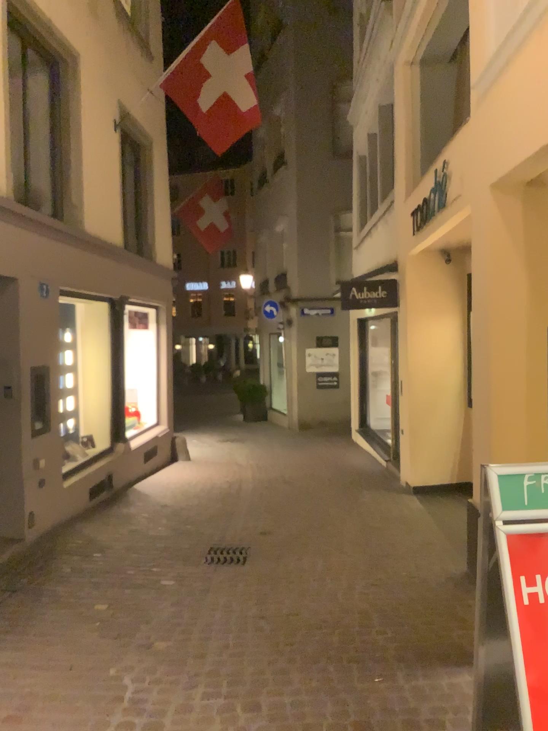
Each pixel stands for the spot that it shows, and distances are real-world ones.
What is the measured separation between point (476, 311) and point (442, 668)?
228 cm

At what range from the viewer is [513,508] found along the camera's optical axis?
2.04 m

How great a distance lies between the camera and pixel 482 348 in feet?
13.9

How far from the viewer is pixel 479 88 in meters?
4.12

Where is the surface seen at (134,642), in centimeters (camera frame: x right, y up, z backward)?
(-79, -162, -349)

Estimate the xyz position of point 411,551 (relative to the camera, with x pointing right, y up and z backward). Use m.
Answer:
(1.11, -1.56, -4.95)

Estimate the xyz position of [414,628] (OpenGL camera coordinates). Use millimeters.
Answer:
(819, -1572, -3562)

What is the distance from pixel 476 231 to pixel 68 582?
150 inches

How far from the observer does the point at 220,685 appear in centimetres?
304

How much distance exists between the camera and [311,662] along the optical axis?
323 cm

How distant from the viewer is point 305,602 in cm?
402

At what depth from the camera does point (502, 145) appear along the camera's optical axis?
3.59 m

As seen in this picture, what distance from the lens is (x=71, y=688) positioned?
9.89 ft

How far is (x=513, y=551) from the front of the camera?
79.9 inches

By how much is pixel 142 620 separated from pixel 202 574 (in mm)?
856
